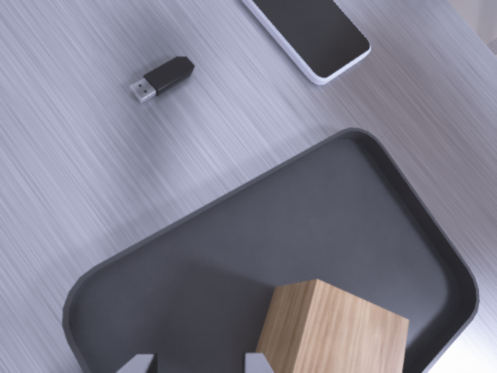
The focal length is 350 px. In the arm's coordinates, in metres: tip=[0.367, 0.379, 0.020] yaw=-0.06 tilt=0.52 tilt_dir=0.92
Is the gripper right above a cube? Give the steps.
Cube: pixel (330, 332)
Where the gripper would land: (181, 351)
Offset right in the image ≈ 0.059 m
Offset up in the image ≈ 0.011 m
Image right, in the arm's axes = (cos(yaw), sin(yaw)) = (cos(-0.06), sin(-0.06)) = (0.998, -0.060)
Image up, in the arm's axes = (-sin(yaw), cos(yaw)) = (0.060, 0.998)
Move = offset right × image right + offset up × image up = 0.059 × (0.998, -0.060) + 0.011 × (0.060, 0.998) = (0.060, 0.007) m
Goal = tip + move = (0.367, 0.379) + (0.060, 0.007) = (0.427, 0.386) m
Length of the move = √(0.060² + 0.007²) = 0.060 m
Lined up (within 0.02 m)? 0.060 ≥ 0.02, so no
